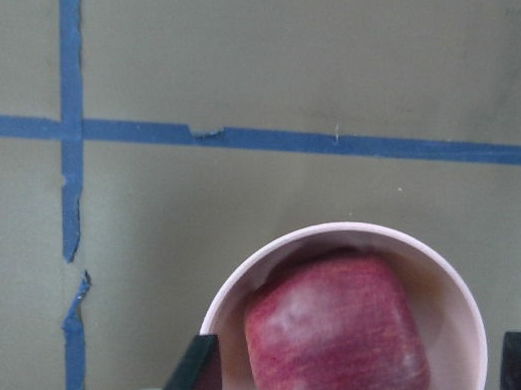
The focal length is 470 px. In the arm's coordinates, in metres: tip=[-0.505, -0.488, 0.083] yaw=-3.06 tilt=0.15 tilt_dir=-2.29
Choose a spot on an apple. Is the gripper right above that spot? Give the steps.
Apple: at (340, 365)
Going straight down, the gripper lands at: (351, 332)
Gap right in the picture ≈ -0.005 m
Gap up in the picture ≈ -0.012 m
Picture right, in the arm's axes = (cos(yaw), sin(yaw)) = (cos(-3.06), sin(-3.06)) = (-0.997, -0.082)
Picture up, in the arm's axes = (-sin(yaw), cos(yaw)) = (0.082, -0.997)
Move = gap right × picture right + gap up × picture up = -0.005 × (-0.997, -0.082) + (-0.012) × (0.082, -0.997) = (0.004, 0.012) m
New position = tip + move = (-0.505, -0.488) + (0.004, 0.012) = (-0.501, -0.476) m
Distance to move = √(0.004² + 0.012²) = 0.013 m
Lined up (within 0.02 m)? 0.013 < 0.02, so yes
